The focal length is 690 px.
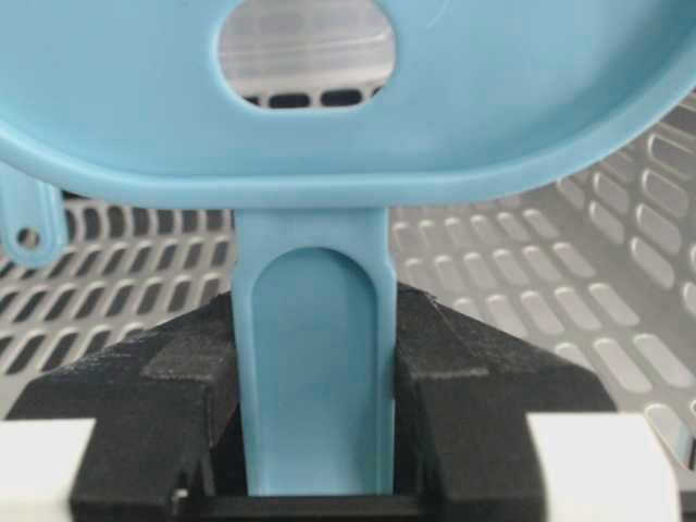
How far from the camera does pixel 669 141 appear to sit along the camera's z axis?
11.51 inches

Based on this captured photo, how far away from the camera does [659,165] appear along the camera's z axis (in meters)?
0.299

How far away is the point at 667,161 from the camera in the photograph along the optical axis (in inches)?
11.57

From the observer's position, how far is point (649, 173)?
12.01 inches

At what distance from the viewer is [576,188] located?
0.364m
